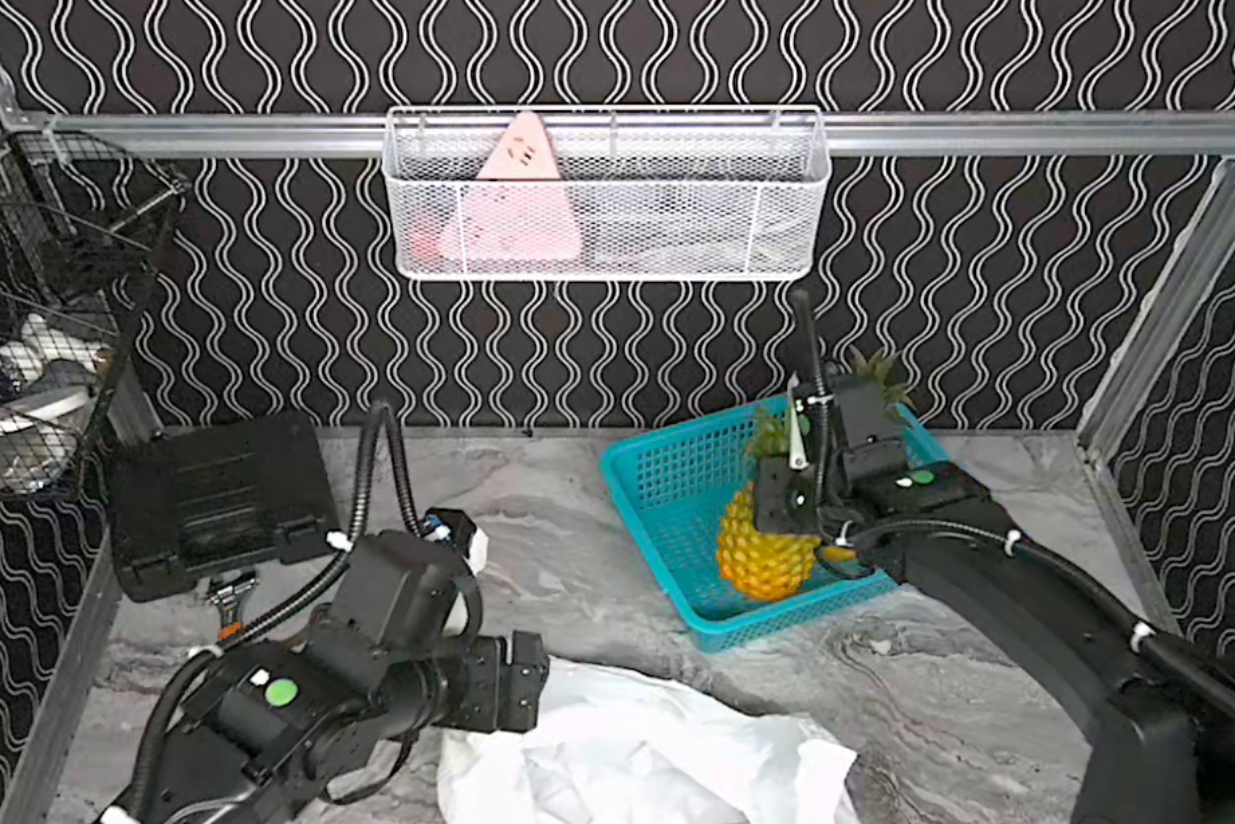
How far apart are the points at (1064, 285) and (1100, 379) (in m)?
0.157
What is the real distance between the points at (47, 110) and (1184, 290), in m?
1.167
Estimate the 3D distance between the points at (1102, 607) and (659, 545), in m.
0.481
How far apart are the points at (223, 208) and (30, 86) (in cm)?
19.7
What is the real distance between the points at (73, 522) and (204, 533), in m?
0.171
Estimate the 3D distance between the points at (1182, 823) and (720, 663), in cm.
54.6
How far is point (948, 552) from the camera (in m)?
0.628
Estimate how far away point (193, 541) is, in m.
1.070
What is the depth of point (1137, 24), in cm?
89.3
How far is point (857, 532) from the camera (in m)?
0.671
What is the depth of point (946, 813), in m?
0.931
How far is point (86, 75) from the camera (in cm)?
93.0
